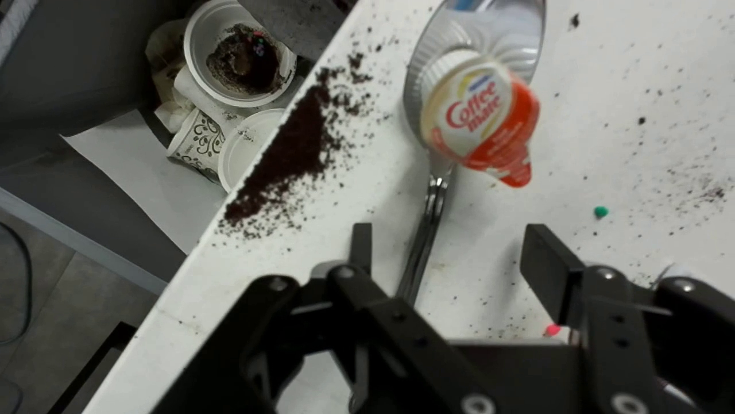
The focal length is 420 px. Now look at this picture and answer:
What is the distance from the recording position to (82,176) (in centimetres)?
50.9

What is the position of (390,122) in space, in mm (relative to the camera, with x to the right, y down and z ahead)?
(7, -32, 155)

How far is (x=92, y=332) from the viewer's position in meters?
1.09

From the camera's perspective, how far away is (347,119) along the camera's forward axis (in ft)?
0.50

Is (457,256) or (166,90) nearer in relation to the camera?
(457,256)

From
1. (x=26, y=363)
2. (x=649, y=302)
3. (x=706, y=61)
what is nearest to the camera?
(x=649, y=302)

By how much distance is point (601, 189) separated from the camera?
0.568 feet

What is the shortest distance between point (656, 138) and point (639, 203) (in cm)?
2.7

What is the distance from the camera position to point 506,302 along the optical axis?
0.19 m

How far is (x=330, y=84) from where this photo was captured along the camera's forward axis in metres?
0.15

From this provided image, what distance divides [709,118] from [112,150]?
2.017 ft

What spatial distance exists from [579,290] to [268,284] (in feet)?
0.29

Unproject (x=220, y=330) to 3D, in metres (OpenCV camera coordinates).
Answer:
(-0.034, 0.028, 0.097)

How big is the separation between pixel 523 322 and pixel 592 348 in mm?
112

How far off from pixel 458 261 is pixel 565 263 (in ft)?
0.17

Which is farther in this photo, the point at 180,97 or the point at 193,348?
the point at 180,97

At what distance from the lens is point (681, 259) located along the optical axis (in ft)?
0.62

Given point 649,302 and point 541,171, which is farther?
point 541,171

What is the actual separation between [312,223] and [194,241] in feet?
1.48

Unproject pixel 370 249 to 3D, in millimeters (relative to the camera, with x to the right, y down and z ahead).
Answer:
(0, 14, 141)

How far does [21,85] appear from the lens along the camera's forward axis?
43.9 centimetres

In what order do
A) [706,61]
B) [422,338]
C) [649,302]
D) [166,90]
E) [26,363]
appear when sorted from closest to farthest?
[422,338], [649,302], [706,61], [166,90], [26,363]

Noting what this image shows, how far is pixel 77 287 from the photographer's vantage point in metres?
1.05
